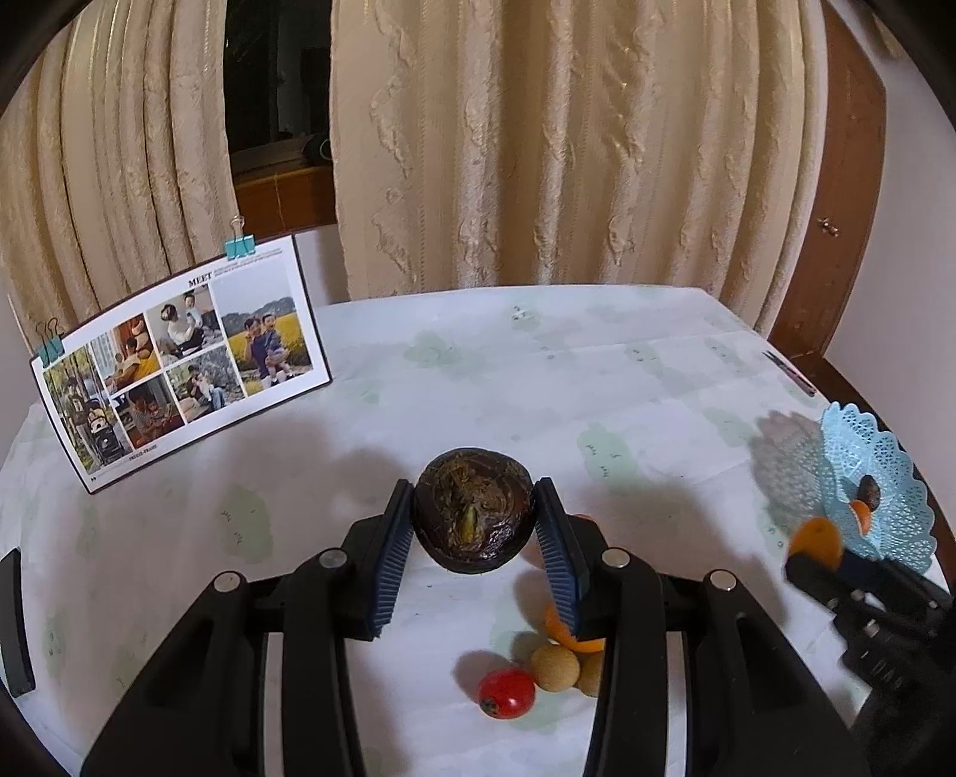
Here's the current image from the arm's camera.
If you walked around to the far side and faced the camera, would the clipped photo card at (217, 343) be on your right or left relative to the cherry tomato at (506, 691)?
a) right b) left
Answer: a
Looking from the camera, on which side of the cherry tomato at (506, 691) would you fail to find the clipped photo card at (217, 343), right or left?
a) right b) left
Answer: a
